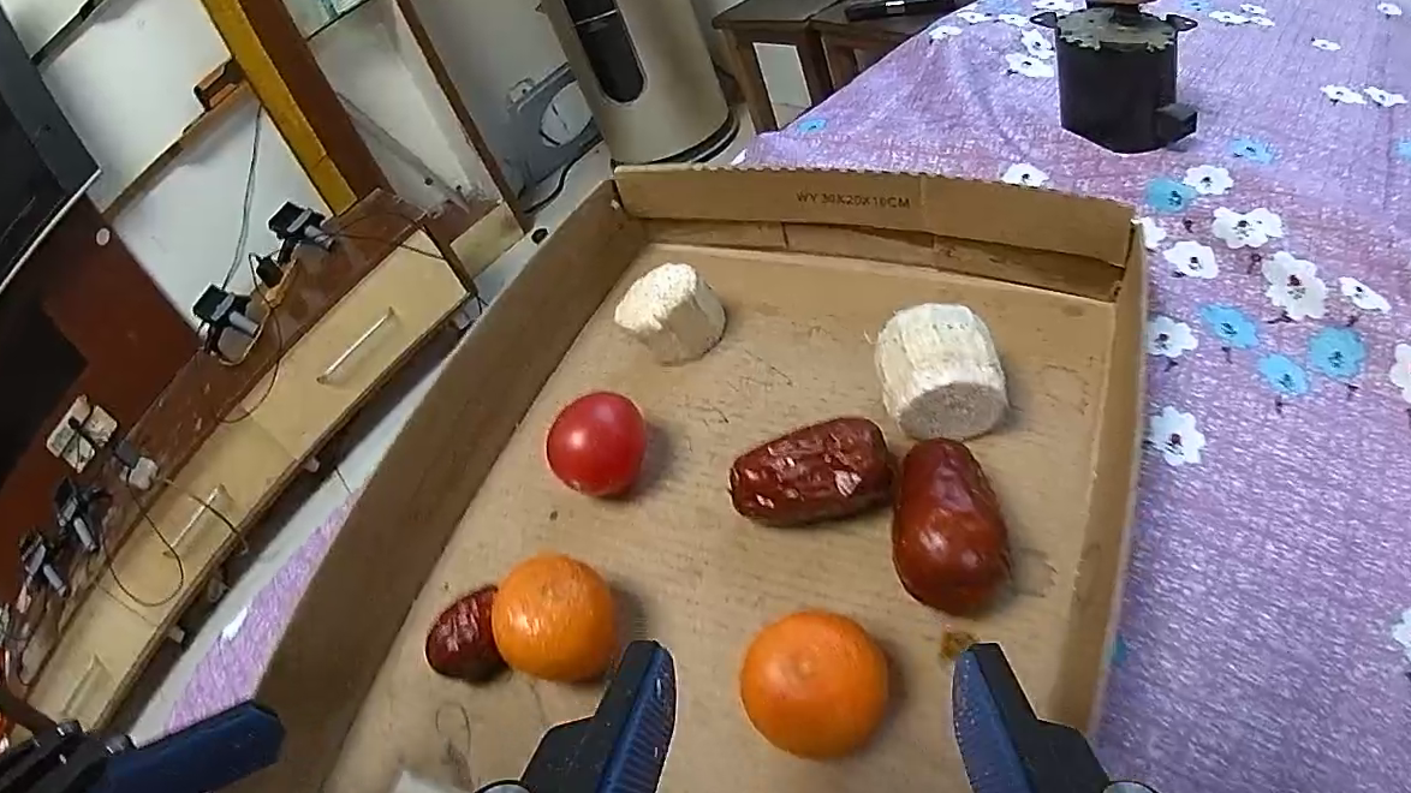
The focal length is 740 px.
- To set a cup at the far right of the pair in the image, next to which object should it go, the tomato near 596,441 or the orange near 810,669?
= the orange
- If the orange near 810,669 drifted to the left in the image and the tomato near 596,441 didn't move, would the two get closer horizontally?
= yes
- Which of the tomato near 596,441 or the orange near 810,669 leaves more empty space between itself and the top of the image?
= the orange
- If the picture loses rows of pixels from its top, does the orange near 810,669 outlast the tomato near 596,441?
= yes
